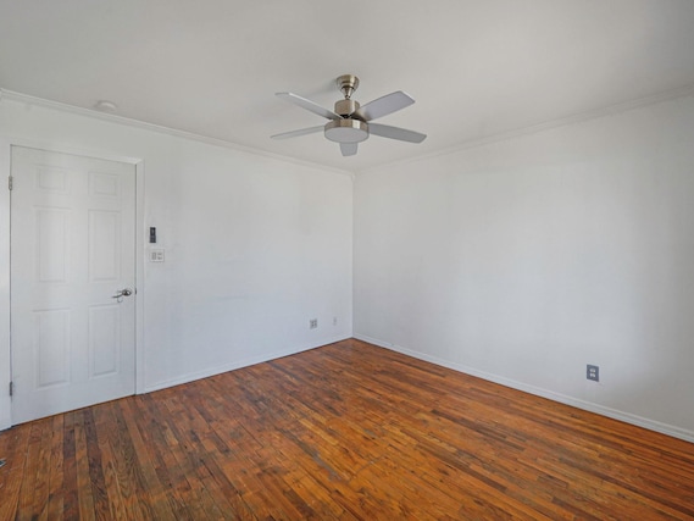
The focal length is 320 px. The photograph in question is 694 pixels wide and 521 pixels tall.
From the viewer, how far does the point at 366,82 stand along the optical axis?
221cm

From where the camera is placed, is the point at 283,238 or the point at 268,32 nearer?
the point at 268,32

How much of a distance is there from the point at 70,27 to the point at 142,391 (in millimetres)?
2799

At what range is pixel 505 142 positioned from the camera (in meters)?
3.28

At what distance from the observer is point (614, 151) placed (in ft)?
8.75

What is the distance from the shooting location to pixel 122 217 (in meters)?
2.88

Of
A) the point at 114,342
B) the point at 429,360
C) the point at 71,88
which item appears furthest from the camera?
the point at 429,360

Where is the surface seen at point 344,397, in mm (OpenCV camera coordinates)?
(-24, 1260, 2996)

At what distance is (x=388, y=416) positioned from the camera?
8.73 feet

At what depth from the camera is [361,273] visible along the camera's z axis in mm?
4797

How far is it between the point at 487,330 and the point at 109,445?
3396 mm

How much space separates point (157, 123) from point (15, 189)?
3.91ft

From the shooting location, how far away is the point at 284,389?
3126mm

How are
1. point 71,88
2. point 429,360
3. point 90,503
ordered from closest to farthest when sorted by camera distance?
point 90,503 → point 71,88 → point 429,360

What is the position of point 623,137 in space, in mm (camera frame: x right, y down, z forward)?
(2202, -980, 2625)

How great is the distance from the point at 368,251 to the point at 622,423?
123 inches

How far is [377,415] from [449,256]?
194 cm

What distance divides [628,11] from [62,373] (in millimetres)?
4392

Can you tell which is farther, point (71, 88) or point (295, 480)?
point (71, 88)

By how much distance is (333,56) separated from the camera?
6.35 feet

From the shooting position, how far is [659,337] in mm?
2491

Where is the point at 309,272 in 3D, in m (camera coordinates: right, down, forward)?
(-0.51, 0.17, 4.36)

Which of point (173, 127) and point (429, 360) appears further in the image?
point (429, 360)
